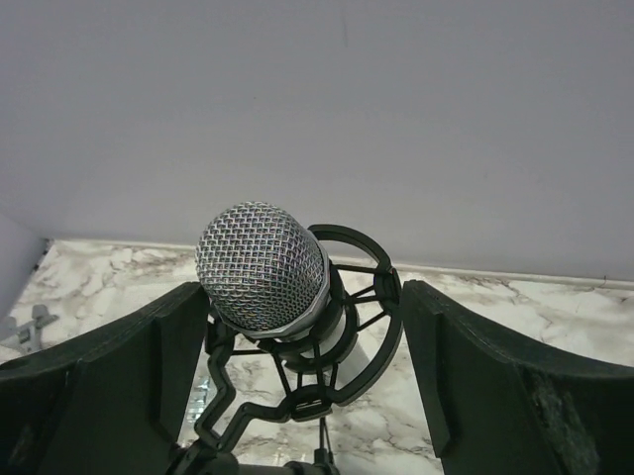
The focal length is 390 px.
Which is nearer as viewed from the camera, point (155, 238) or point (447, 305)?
point (447, 305)

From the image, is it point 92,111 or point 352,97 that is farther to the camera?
point 92,111

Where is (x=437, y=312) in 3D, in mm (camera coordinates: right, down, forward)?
(32, 20, 107)

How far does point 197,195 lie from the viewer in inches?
19.32

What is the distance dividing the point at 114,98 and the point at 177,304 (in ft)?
1.091

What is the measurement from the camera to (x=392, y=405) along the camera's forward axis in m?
0.435

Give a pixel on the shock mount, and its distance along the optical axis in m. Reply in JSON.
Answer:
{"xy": [385, 288], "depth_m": 0.176}

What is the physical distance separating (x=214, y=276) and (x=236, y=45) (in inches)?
8.88

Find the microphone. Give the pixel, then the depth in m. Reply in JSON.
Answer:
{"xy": [260, 265], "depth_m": 0.133}

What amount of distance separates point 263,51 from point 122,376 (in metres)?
0.270

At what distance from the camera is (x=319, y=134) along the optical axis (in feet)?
1.161

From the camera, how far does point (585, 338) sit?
1.391 ft

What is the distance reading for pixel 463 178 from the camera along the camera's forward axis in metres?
0.365

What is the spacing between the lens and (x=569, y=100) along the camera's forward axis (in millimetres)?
272

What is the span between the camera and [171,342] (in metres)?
0.112

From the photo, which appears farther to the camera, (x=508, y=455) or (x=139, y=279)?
(x=139, y=279)

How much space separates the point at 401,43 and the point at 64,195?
0.535m

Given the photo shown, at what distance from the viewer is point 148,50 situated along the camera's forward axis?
31.2 centimetres

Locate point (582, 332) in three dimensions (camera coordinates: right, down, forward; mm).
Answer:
(293, 104, 428)
